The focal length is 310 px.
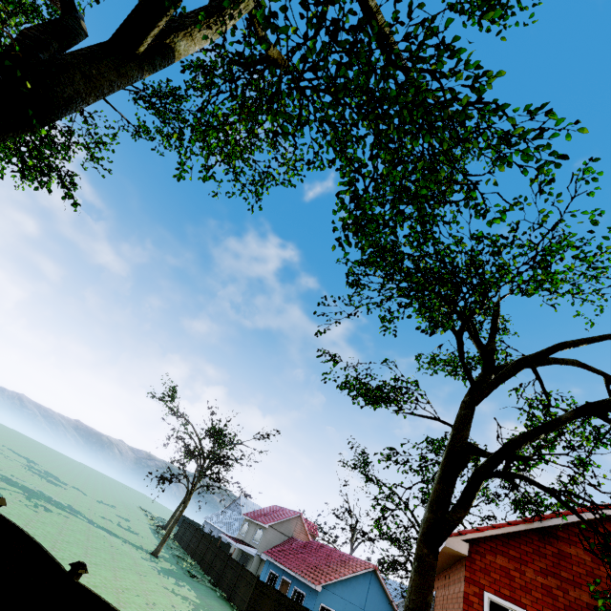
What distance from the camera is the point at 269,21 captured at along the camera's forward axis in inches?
95.7

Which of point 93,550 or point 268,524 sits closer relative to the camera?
point 93,550

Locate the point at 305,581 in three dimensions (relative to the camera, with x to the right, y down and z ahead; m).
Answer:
(0.04, 23.18, 25.62)

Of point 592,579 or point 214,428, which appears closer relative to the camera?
point 592,579

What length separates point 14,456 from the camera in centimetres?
3894

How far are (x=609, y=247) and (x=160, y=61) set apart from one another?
10.8m

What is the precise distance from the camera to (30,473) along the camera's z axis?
33938 millimetres

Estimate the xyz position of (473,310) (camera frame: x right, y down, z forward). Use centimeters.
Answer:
(530, 17, 966)

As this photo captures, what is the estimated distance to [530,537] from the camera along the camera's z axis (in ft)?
30.4

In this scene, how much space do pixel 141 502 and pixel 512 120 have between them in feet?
324

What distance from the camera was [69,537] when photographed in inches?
734

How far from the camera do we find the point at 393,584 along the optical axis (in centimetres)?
6072

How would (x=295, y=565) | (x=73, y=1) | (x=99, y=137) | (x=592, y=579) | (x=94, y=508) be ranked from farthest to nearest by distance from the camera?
(x=94, y=508), (x=295, y=565), (x=99, y=137), (x=592, y=579), (x=73, y=1)

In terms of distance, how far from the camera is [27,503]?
68.3 ft

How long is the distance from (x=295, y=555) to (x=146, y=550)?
46.5 ft

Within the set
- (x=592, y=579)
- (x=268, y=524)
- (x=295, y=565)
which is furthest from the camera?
(x=268, y=524)

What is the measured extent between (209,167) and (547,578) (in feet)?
61.3

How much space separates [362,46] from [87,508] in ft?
146

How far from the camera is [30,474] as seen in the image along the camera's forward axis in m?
32.9

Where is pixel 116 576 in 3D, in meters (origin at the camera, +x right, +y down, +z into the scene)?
(-10.36, 14.87, 16.78)

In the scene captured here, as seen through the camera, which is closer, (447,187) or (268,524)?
(447,187)

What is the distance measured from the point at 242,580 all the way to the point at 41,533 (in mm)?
16172

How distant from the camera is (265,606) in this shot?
74.5 feet
